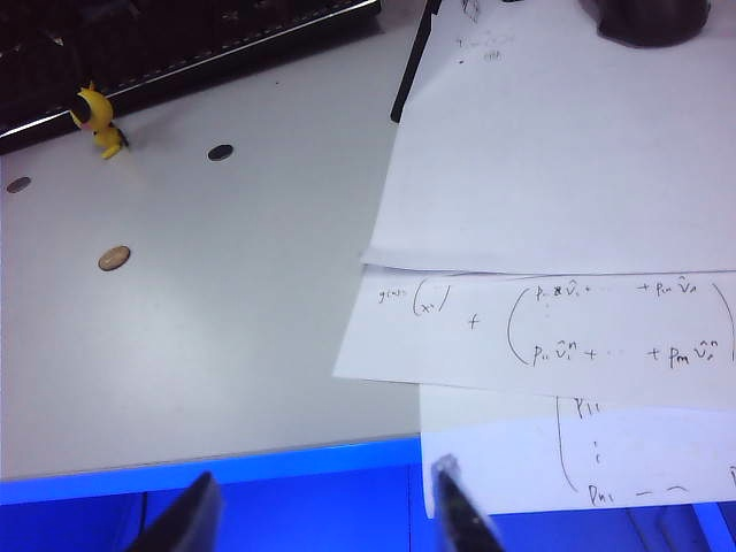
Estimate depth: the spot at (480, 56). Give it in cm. 39.5 centimetres
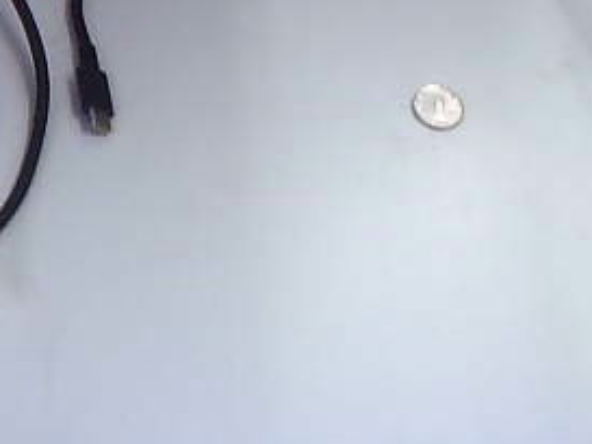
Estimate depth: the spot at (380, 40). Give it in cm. 36.2 centimetres
